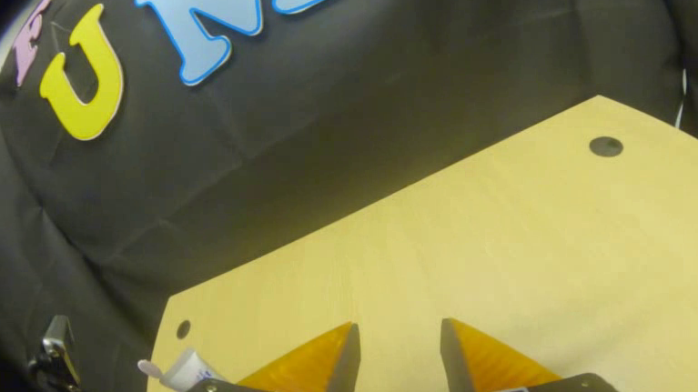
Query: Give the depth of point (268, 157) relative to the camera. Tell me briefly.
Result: 466mm, roughly.
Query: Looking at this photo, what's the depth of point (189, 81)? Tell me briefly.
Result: The camera is 403mm from point (189, 81).
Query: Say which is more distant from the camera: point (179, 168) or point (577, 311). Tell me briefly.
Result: It's point (179, 168).
